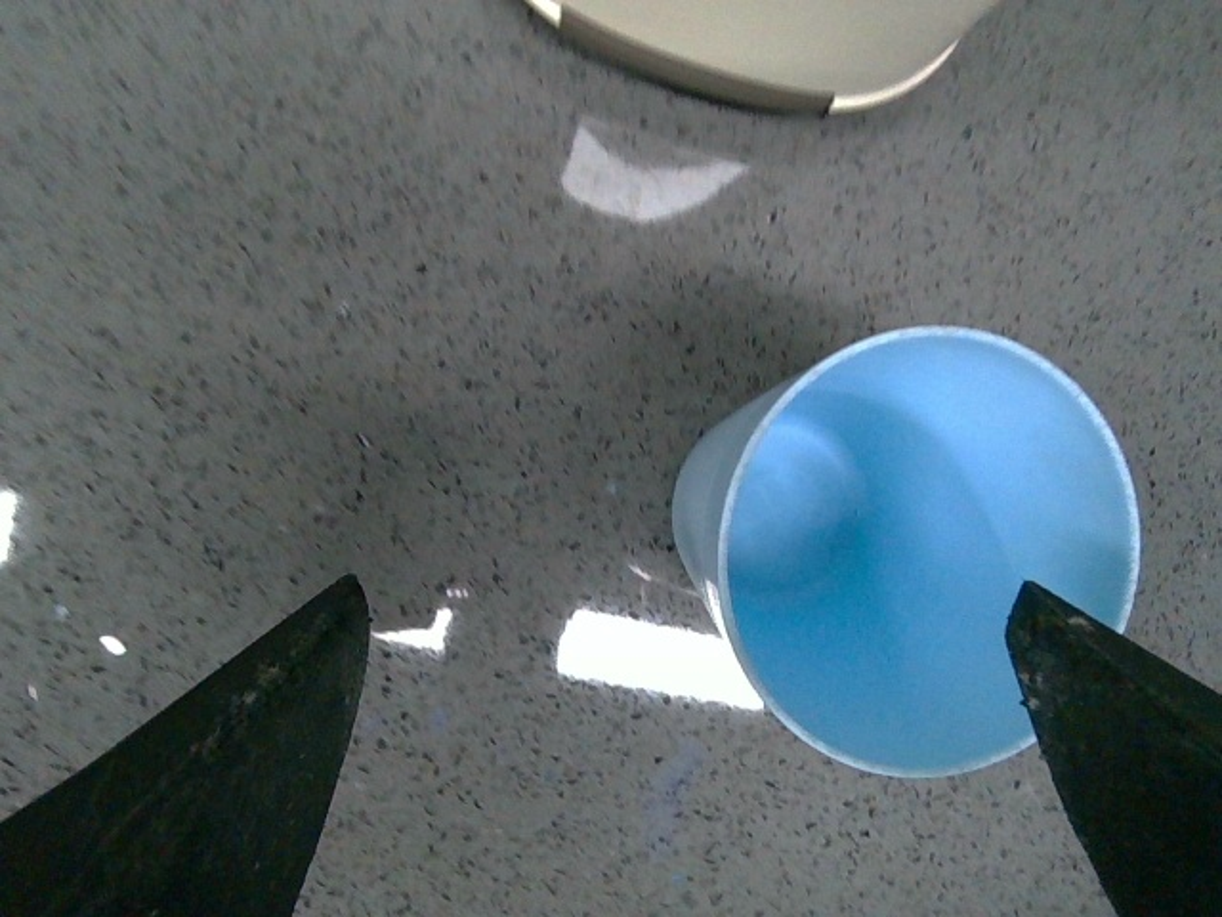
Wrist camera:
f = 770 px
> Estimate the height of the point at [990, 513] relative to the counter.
Approx. 5.2 cm.
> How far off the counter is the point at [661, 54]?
Approx. 2.2 cm.
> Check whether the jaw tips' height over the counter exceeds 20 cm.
No.
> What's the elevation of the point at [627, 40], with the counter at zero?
Approx. 2.2 cm.
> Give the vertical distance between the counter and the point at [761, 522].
Approx. 0.0 cm.
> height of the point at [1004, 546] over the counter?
Approx. 5.7 cm.
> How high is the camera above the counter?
Approx. 20.2 cm.
